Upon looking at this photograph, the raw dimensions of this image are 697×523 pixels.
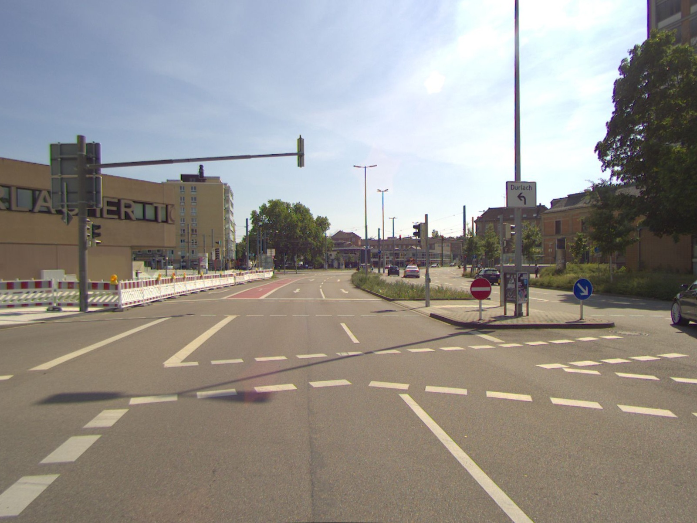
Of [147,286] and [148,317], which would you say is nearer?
[148,317]

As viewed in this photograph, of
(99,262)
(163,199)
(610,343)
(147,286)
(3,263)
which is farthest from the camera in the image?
(163,199)

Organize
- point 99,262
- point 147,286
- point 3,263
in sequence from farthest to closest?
point 99,262
point 3,263
point 147,286

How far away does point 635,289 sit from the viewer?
931 inches

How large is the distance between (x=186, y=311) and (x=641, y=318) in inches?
518

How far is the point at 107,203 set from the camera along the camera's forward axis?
28893 millimetres

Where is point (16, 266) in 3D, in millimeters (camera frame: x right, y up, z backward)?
(-19335, -306, -24455)

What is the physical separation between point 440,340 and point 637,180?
33901mm

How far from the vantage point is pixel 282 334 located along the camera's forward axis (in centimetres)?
890

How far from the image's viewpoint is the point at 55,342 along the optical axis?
25.7 feet

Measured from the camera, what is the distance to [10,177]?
79.6 feet

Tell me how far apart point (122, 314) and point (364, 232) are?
36724 mm

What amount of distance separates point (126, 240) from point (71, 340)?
24.4 m

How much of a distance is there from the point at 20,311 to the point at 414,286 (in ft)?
50.9

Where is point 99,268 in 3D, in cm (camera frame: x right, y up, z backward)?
(-1677, -48, -2841)

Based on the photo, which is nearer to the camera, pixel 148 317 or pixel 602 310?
pixel 148 317

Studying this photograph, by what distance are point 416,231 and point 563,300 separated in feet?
24.3

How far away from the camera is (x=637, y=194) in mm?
30378

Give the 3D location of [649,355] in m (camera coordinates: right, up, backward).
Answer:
(5.14, -1.56, -7.47)

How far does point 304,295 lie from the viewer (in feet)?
65.0

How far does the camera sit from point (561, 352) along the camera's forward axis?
7.61 m

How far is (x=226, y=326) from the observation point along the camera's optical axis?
386 inches

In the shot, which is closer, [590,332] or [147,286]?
[590,332]
